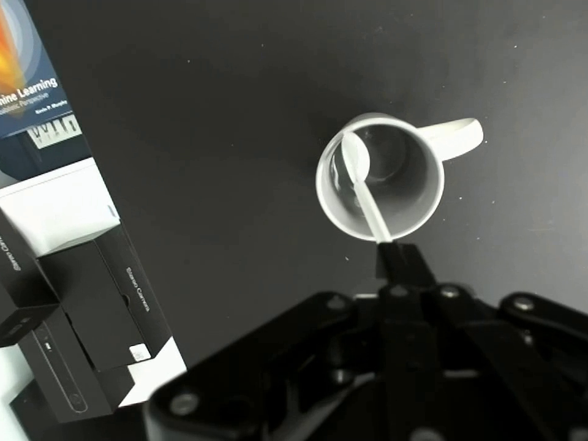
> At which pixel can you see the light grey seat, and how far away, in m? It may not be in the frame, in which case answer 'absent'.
absent
> Check whether the camera can see a blue book.
Yes.
> For the log: distance between the mug at [406, 178] and the spot at [511, 353]? No need to be exact. Answer in a sentence. It may not be in the frame, in which case answer 'absent'.
That's roughly 0.31 m.
